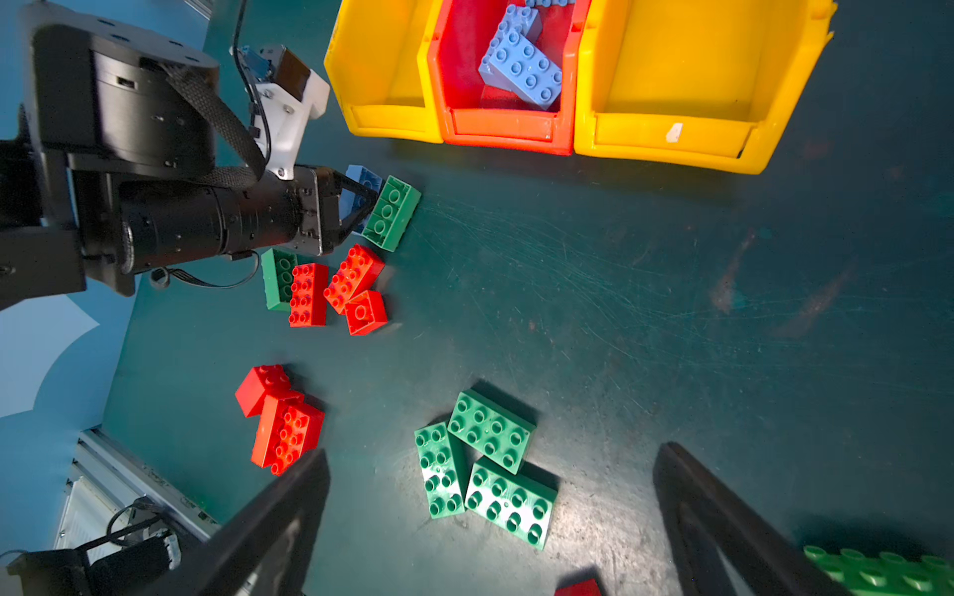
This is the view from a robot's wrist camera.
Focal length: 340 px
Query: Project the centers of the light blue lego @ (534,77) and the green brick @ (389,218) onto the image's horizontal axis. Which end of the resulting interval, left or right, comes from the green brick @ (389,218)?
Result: Left.
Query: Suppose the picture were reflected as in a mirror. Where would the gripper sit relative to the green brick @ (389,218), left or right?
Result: Left.
